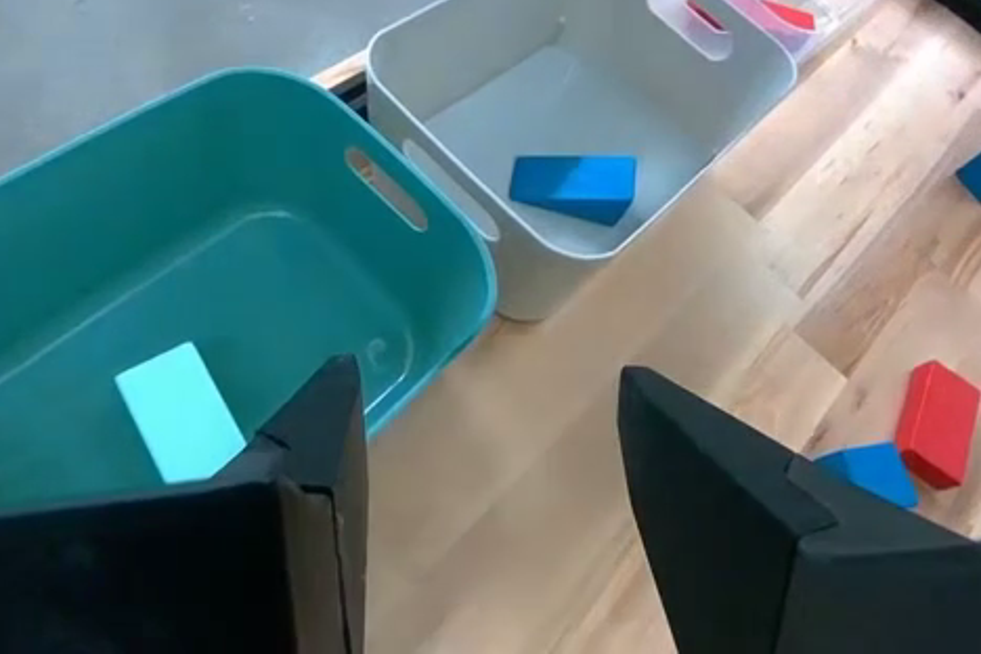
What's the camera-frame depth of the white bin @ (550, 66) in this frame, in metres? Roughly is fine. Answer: 0.41
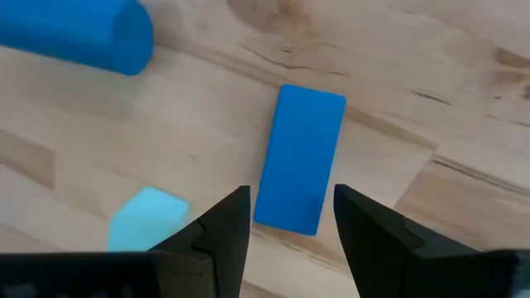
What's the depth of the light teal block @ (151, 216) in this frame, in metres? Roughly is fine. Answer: 0.15
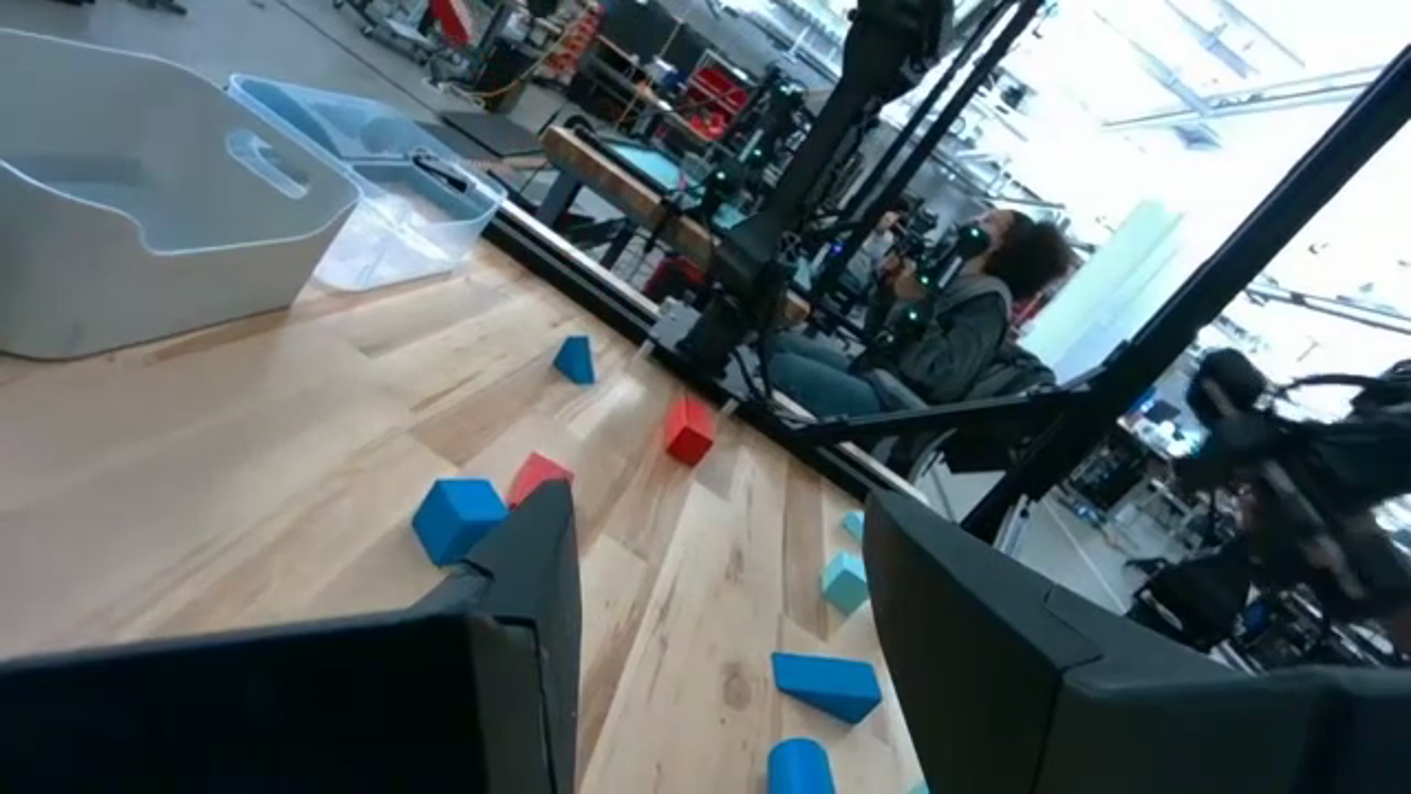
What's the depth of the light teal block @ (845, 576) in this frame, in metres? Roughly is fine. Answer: 0.55
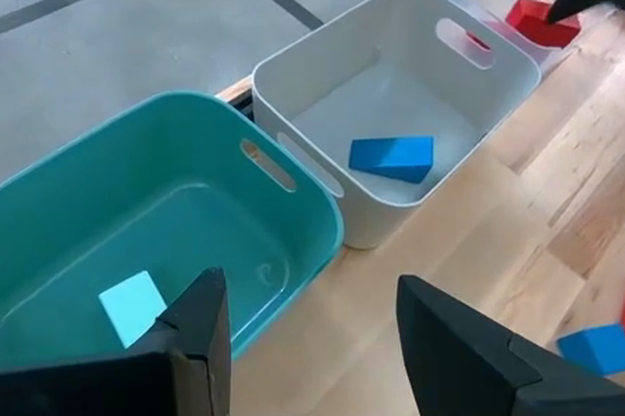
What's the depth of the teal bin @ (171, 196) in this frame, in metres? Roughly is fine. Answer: 0.32
